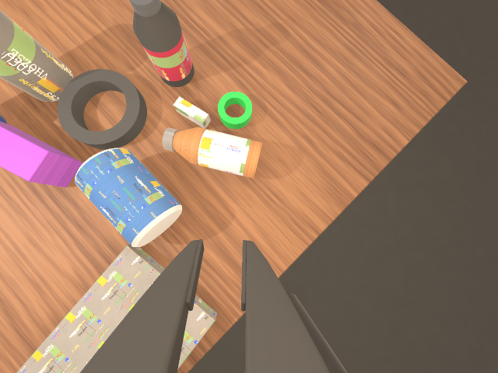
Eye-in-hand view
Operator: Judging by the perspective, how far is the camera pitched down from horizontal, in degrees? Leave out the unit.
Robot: 82
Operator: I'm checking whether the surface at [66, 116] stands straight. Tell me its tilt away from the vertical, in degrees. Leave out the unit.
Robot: 90
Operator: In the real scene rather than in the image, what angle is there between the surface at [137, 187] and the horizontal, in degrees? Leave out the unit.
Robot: 34
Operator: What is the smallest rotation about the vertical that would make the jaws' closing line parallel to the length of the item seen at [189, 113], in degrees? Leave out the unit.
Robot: 31
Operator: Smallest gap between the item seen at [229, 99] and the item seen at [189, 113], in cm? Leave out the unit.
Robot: 1.5
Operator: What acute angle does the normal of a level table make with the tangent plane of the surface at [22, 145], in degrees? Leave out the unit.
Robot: 90
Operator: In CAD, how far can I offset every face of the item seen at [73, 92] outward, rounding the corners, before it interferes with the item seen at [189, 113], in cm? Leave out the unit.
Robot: 4.6
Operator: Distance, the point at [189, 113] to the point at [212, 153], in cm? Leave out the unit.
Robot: 8.1
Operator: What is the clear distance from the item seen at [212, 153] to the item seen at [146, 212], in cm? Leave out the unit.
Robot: 3.5
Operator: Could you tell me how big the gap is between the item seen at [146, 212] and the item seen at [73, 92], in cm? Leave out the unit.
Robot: 2.6
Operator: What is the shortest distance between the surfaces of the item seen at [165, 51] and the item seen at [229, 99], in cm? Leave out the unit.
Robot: 6.3
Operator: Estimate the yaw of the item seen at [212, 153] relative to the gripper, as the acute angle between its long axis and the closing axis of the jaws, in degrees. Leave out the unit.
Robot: 13
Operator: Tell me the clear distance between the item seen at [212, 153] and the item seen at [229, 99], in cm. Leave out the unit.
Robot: 2.1
